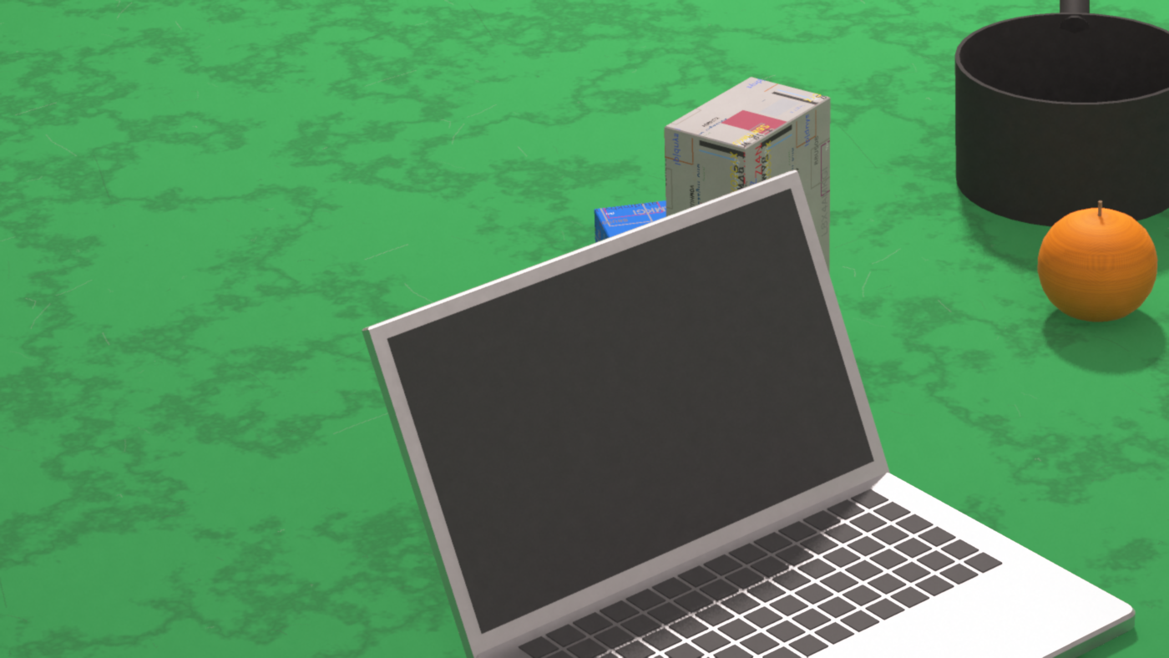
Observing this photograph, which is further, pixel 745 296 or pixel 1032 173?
pixel 1032 173

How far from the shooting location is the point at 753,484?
189.0cm

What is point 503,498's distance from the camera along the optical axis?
5.894ft

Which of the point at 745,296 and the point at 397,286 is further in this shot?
the point at 397,286

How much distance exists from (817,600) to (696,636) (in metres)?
0.076

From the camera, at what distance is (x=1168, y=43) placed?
91.72 inches

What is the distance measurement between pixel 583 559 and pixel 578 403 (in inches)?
3.47

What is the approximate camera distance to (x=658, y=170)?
2.372 meters

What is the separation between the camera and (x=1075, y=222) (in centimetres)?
211.2

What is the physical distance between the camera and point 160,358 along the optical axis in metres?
2.131

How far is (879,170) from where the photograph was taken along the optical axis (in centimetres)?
236.0

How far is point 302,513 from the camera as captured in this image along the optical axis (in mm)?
1946

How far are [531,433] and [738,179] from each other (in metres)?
0.275

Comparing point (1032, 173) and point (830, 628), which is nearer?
point (830, 628)

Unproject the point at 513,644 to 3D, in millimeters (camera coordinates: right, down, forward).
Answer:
(-39, 174, 1788)

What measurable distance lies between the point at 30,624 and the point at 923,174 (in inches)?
31.83

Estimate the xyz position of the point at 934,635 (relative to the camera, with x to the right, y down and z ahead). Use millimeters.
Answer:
(193, 169, 1783)

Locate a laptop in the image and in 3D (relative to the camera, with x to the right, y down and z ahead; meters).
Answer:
[692, 464], at (0.062, 0.078, 1.867)
